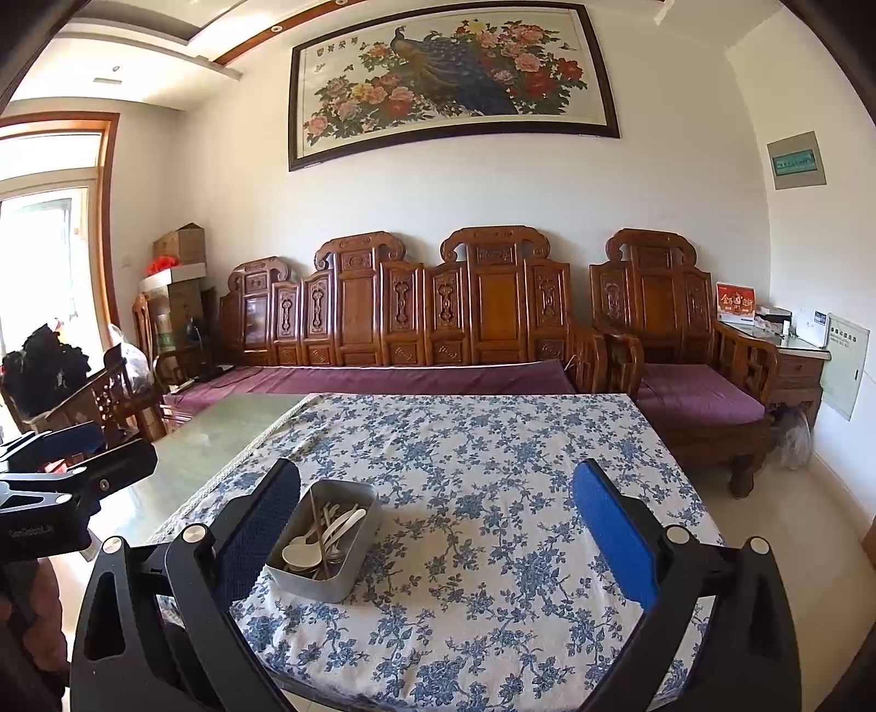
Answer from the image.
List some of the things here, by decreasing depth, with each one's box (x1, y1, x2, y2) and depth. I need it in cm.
1. cardboard box: [153, 223, 206, 265]; 171.3 cm
2. cardboard box: [147, 279, 204, 352]; 159.3 cm
3. wooden armchair: [132, 293, 212, 394]; 154.2 cm
4. carved wooden sofa: [220, 226, 607, 393]; 153.9 cm
5. purple seat cushion: [165, 360, 575, 416]; 132.1 cm
6. wooden armchair: [590, 229, 777, 498]; 103.7 cm
7. purple seat cushion: [637, 364, 765, 427]; 98.5 cm
8. blue floral tablecloth: [153, 395, 719, 712]; 37.9 cm
9. gray plastic container: [267, 480, 383, 603]; 34.5 cm

